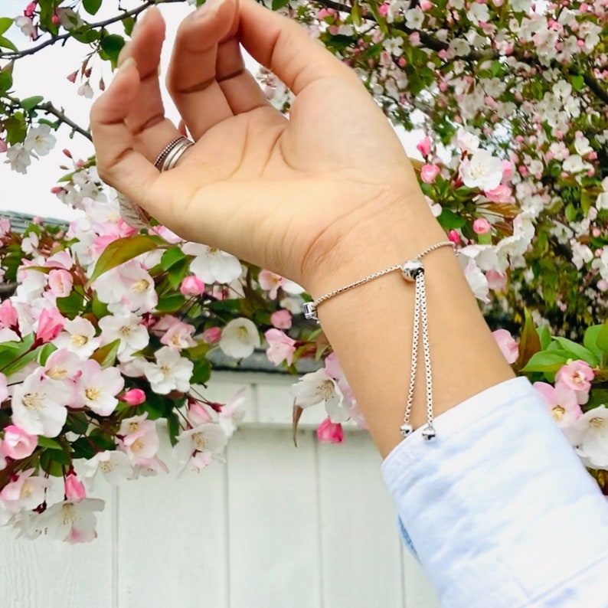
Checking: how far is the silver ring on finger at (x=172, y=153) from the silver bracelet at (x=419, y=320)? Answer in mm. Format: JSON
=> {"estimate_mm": 134}
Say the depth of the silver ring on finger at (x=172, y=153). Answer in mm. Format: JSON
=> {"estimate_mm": 414}
